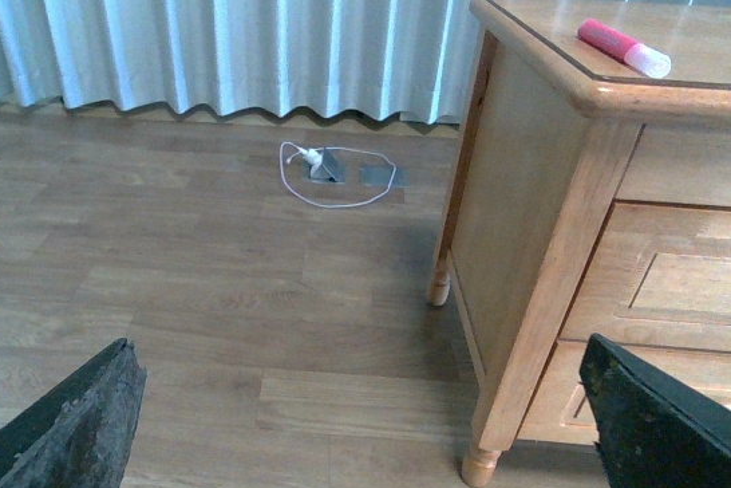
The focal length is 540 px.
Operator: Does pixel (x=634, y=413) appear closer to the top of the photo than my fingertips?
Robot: no
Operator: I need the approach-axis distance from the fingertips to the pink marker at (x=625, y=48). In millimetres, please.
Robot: 342 mm
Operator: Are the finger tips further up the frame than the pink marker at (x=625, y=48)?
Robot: no
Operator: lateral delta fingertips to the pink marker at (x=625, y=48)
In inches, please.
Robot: right by 9 in
